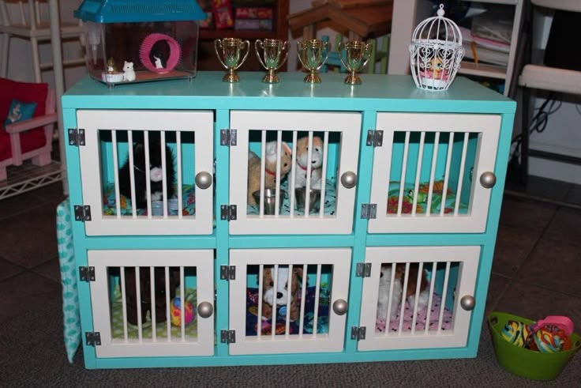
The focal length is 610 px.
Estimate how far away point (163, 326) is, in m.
1.456
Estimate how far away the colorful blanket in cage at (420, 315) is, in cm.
152.6
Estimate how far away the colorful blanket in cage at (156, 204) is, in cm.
139.6
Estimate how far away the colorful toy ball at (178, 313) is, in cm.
148.4
